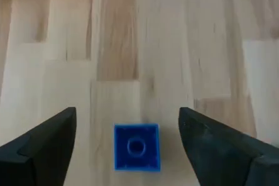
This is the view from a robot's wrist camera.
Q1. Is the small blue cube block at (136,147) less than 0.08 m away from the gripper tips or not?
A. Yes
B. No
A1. A

